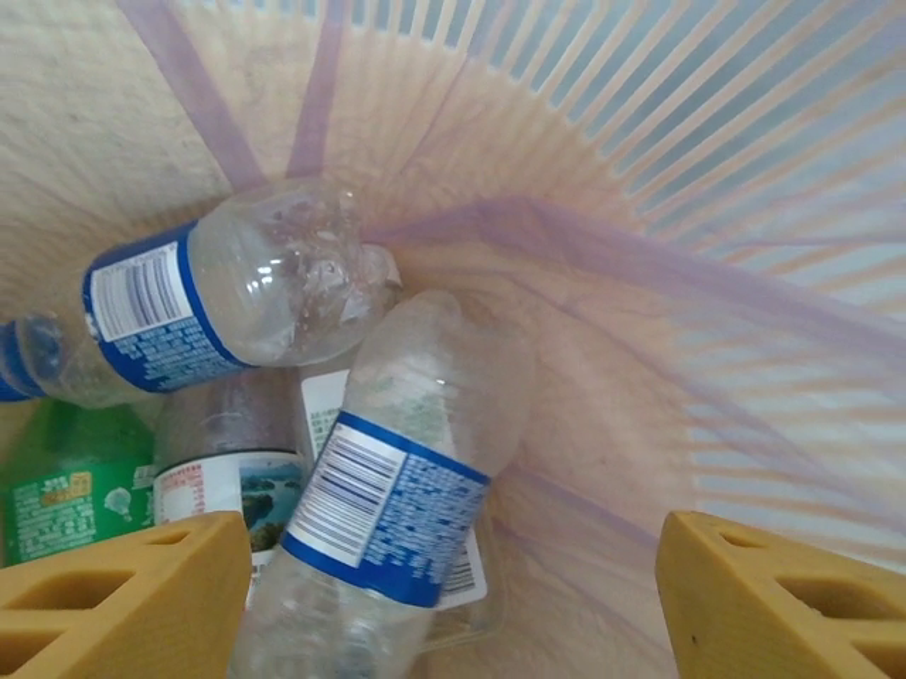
[request] Going sideways, which direction moves the gripper toward the bin @ (671,176): right or left?
[reply] Right.
[request] Tell me if the green bottle @ (77,474) is up or down from the bin @ (671,176) in this photo.
[reply] Down.
[request] relative to the green bottle @ (77,474), is the bin @ (671,176) left or right in the picture?
[reply] Right.
